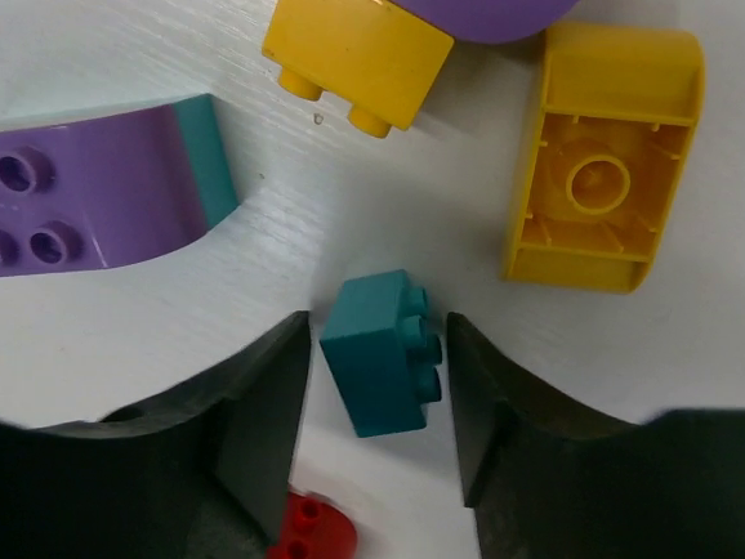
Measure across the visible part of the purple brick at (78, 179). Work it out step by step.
True size ≈ 3.1 cm
Opposite edges: (69, 123), (93, 268)
Size in pixels = √((93 − 69)² + (268 − 123)²) = 147 px
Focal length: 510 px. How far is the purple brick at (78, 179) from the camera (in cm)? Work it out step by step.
Distance from the camera = focal length × true size / size in pixels = 510 × 3.1 / 147 = 10.8 cm
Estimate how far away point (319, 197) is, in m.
0.138
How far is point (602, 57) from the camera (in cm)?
10.0
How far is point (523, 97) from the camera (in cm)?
12.1
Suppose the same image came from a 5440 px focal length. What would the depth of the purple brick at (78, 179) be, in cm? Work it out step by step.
Distance from the camera = focal length × true size / size in pixels = 5440 × 3.1 / 147 = 114.7 cm
